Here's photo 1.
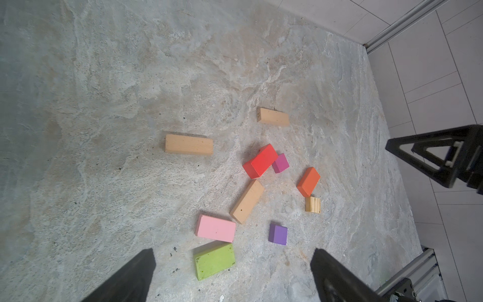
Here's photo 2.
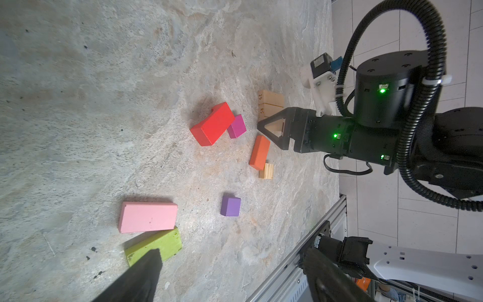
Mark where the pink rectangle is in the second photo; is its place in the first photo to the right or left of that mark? right
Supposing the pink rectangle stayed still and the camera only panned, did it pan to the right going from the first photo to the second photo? yes
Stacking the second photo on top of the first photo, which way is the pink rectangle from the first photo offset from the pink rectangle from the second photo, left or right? right
